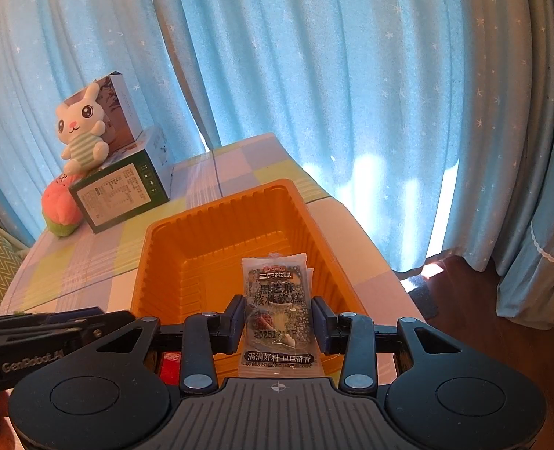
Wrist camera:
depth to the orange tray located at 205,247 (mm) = 392
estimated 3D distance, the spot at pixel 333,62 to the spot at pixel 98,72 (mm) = 719
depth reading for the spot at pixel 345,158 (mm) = 838
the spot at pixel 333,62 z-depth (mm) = 642
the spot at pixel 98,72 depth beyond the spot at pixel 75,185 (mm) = 177
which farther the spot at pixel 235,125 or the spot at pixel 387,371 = spot at pixel 235,125
